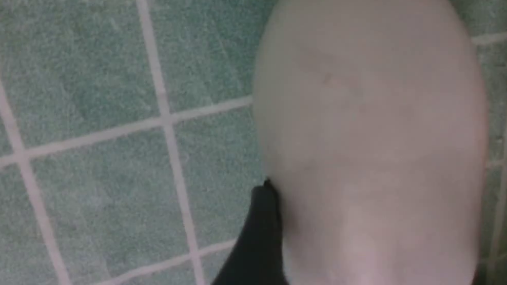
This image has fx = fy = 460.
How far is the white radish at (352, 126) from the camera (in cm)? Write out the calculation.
Actual size ≈ 5.4 cm
Opposite edges: (255, 118), (487, 138)
Apparent size = √((487 − 255)² + (138 − 118)²) = 233 px
Distance from the camera = focal length × actual size ÷ apparent size = 460 × 5.4 ÷ 233 = 10.7 cm
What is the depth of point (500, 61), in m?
0.162
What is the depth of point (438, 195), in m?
0.103
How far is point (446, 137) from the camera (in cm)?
10.1
